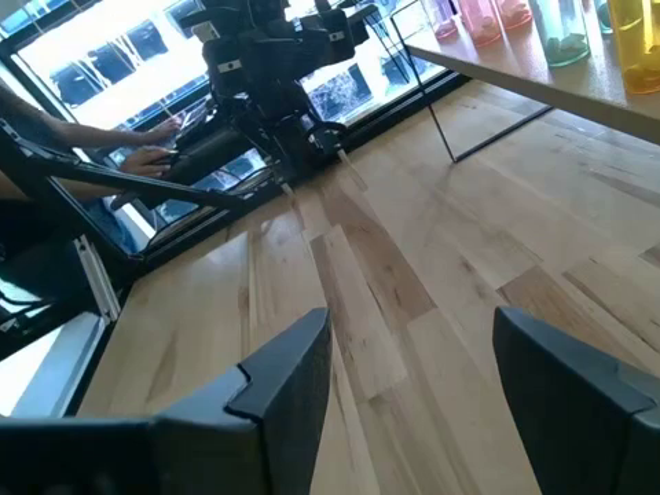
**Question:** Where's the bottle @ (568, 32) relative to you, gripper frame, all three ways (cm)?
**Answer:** right 8.9, up 8.0 and forward 16.1

